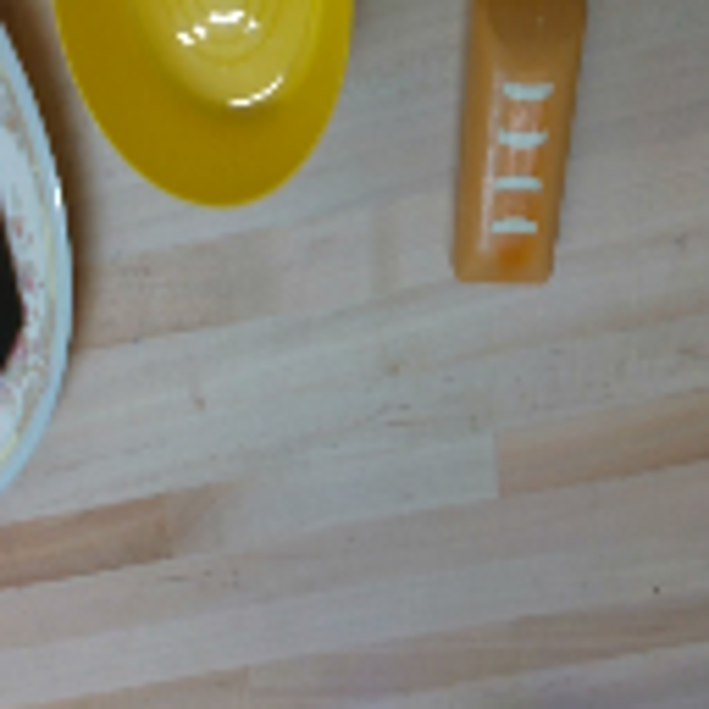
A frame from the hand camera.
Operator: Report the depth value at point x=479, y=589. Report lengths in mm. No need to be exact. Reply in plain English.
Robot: About 430 mm from the camera.
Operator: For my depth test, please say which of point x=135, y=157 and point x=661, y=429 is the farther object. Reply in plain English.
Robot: Looks like point x=661, y=429.
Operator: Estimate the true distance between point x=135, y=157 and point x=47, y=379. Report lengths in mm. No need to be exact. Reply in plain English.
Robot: Roughly 115 mm.
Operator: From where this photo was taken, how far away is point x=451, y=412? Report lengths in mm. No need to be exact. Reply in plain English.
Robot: 385 mm, roughly.
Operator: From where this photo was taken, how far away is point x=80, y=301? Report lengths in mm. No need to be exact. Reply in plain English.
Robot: Somewhere near 359 mm.
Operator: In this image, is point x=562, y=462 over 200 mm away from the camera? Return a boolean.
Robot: true
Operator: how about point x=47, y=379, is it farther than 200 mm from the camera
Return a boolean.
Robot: true
